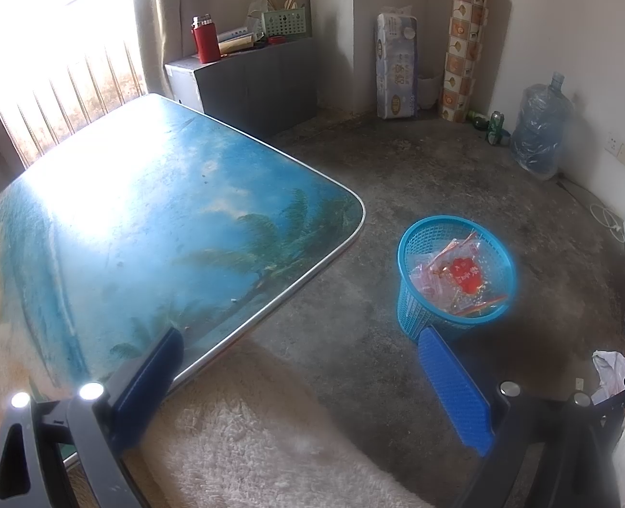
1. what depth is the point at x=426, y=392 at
56.6 cm
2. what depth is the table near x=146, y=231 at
23.5 cm
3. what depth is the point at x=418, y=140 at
117.6 cm
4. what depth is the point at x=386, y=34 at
98.4 cm
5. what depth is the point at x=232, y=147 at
31.0 cm
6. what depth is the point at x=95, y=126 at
42.6 cm
